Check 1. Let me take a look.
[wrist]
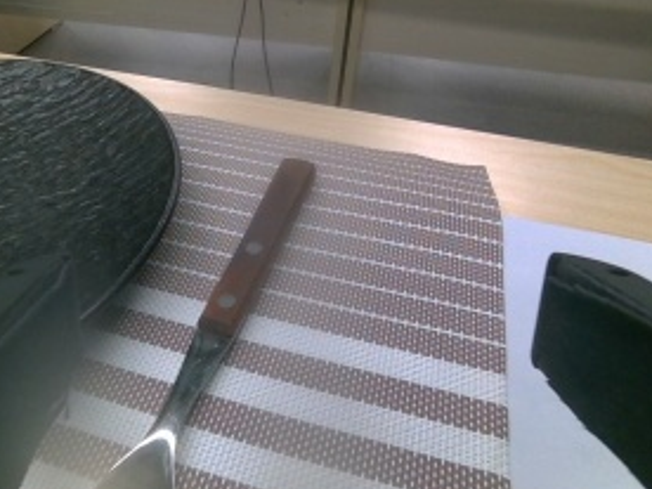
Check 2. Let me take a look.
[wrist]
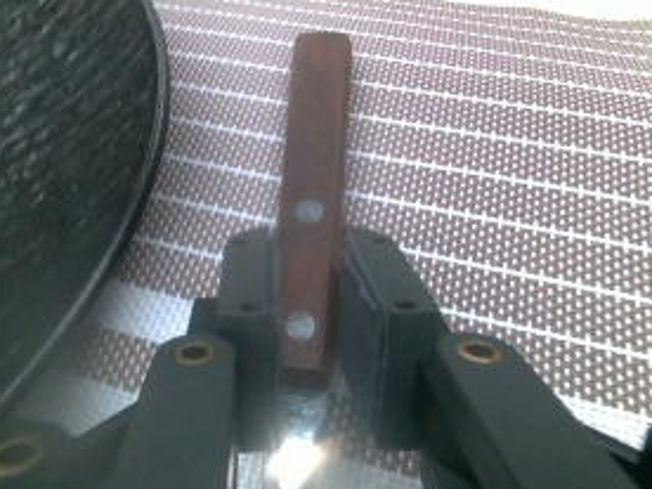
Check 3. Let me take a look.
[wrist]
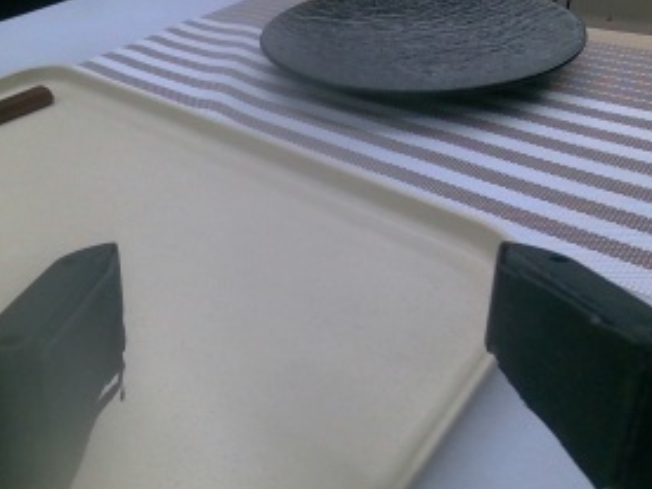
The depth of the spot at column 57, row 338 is 64 millimeters.
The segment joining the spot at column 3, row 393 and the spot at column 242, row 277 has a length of 141 millimeters.
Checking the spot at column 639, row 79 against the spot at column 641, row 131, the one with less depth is the spot at column 641, row 131.
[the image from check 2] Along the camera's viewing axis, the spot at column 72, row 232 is 96 millimeters out.
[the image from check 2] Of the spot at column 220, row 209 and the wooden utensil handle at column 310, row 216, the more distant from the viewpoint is the spot at column 220, row 209.
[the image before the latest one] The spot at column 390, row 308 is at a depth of 73 millimeters.
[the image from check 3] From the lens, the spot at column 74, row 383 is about 69 millimeters away.
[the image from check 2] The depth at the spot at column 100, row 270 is 87 millimeters.
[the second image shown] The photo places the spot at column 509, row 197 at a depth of 127 millimeters.
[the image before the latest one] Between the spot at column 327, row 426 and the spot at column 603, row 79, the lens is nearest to the spot at column 327, row 426.
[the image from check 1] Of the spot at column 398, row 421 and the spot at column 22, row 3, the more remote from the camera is the spot at column 22, row 3.
